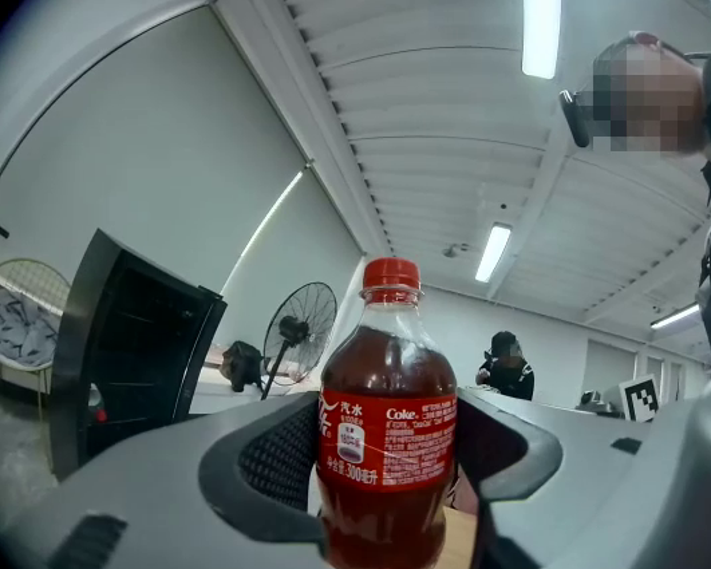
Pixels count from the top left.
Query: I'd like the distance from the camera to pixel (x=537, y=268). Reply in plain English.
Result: 2.27 m.
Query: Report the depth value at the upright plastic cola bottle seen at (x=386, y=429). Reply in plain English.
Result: Roughly 0.07 m.
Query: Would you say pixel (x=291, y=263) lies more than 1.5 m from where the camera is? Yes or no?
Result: yes
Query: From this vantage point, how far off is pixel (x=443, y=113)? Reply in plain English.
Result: I'd estimate 1.29 m.
